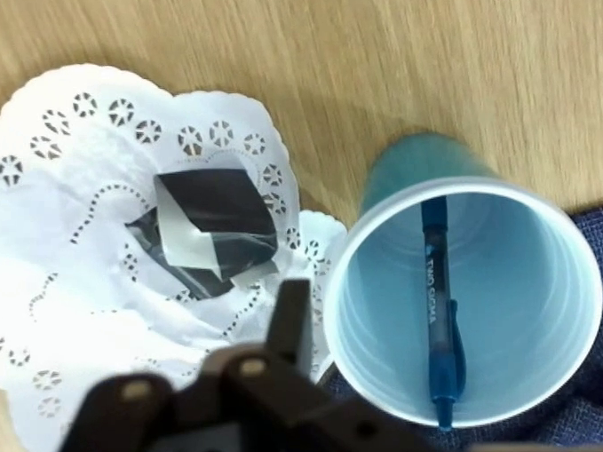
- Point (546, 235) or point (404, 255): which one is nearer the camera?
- point (546, 235)
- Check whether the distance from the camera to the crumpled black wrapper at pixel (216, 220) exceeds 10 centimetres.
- yes
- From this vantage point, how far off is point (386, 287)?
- 26.7 centimetres
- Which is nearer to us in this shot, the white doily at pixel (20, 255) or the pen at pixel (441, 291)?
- the pen
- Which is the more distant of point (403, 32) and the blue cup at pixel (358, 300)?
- point (403, 32)
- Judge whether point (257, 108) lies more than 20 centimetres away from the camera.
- yes
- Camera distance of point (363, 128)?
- 32.0 centimetres
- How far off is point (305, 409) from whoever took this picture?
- 9.9 centimetres
